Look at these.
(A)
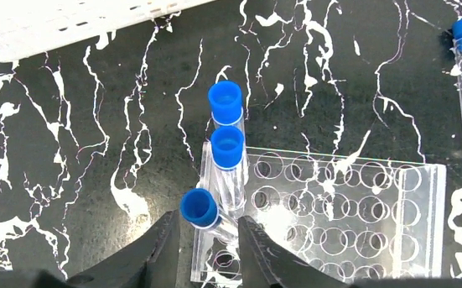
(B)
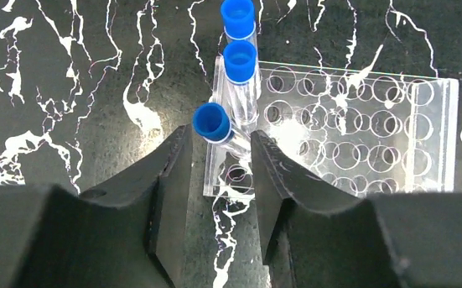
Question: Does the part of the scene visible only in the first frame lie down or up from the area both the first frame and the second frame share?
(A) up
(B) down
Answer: A

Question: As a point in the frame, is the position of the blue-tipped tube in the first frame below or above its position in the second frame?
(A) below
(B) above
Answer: A

